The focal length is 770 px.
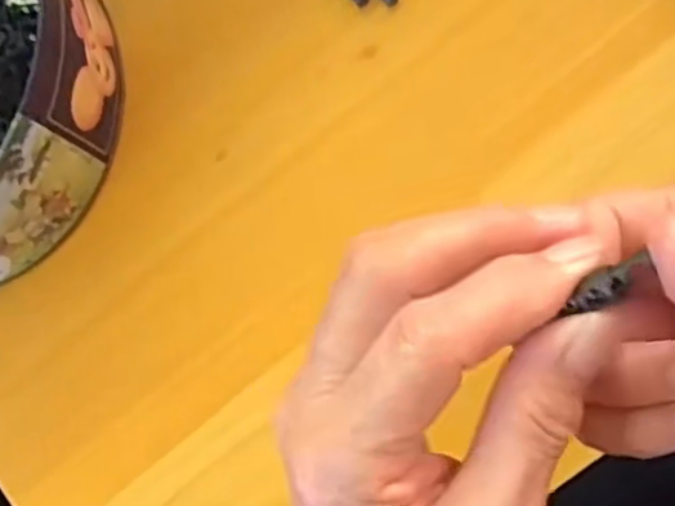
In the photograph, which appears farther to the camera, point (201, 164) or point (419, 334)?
point (201, 164)

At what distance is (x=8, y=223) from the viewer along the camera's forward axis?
0.318 metres

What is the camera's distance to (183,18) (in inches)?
14.61

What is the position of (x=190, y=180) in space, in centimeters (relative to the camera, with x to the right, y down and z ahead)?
(-7.0, -3.3, 36.1)

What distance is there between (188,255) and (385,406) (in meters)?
0.200

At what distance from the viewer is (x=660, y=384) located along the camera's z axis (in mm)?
210

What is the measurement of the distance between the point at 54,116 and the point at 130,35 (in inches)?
3.00

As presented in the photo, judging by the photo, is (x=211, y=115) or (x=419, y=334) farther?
(x=211, y=115)

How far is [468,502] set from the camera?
18.7 cm

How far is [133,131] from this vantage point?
0.366m

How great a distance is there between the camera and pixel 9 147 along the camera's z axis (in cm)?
29.2

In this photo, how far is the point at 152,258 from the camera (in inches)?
14.12

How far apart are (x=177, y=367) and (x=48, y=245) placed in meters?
0.083

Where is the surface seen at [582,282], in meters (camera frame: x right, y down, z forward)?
(0.056, 0.008, 0.185)

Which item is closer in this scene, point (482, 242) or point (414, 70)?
point (482, 242)

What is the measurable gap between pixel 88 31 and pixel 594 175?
22.2 cm

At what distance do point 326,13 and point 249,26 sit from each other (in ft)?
0.118

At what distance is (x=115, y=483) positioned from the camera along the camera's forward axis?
0.344 m

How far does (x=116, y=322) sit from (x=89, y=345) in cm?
1.7

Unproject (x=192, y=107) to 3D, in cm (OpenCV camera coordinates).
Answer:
(-6.9, -6.7, 36.4)

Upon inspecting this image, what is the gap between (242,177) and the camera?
1.184ft
